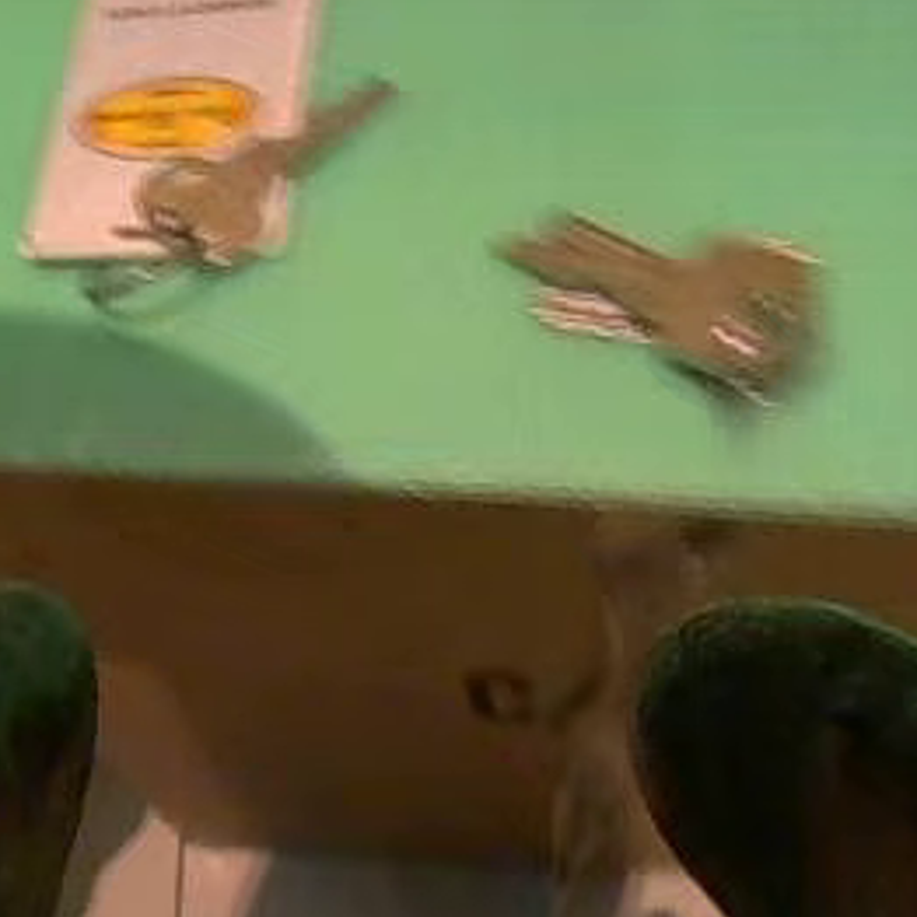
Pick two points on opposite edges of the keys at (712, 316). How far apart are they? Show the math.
Physical span ≈ 4.2 cm
Edges: (535, 294), (819, 330)
Span in pixels = sqrt((819 - 535)^2 + (330 - 294)^2) = 286 px
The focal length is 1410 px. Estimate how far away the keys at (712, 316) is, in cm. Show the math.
Depth = focal length * physical span / span in pixels = 1410 * 4.2 / 286 = 20.7 cm
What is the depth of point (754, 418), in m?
0.20
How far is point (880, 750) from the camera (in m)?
0.08
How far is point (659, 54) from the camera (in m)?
0.23
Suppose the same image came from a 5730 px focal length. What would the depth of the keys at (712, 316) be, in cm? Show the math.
Depth = focal length * physical span / span in pixels = 5730 * 4.2 / 286 = 84.1 cm
